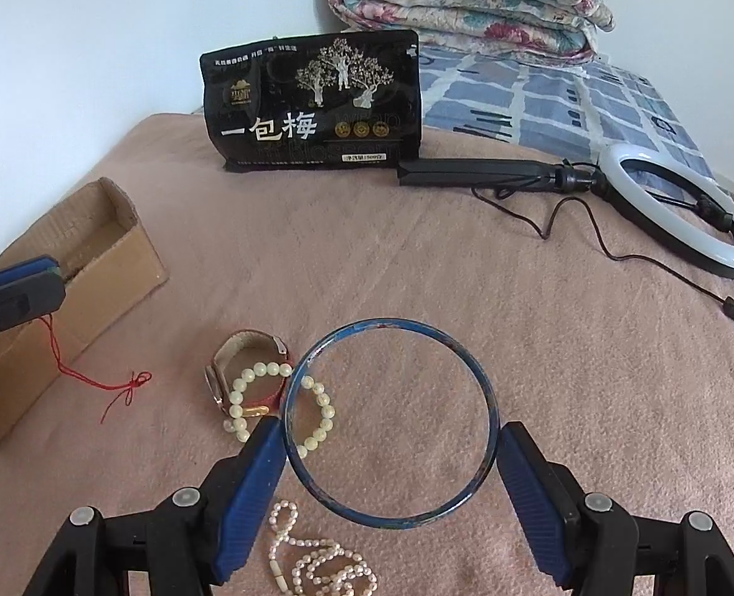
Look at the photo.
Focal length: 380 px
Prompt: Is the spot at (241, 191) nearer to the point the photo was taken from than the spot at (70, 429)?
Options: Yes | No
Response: No

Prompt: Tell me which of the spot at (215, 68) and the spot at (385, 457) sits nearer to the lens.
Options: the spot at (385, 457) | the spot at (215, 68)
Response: the spot at (385, 457)

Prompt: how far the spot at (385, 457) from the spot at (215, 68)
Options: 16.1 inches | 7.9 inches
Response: 16.1 inches

